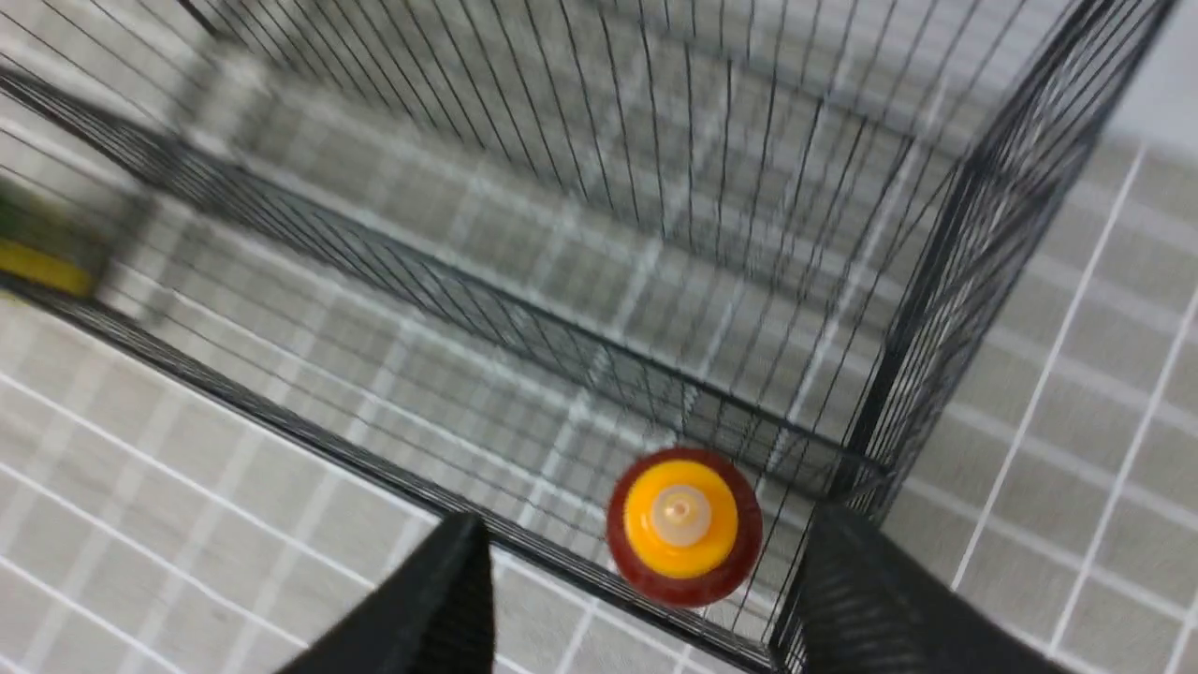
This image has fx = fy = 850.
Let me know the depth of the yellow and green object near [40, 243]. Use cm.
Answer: 43.7 centimeters
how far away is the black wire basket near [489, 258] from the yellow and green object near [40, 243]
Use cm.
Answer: 23.3 centimeters
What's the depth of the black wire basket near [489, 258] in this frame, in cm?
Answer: 42.0 centimeters
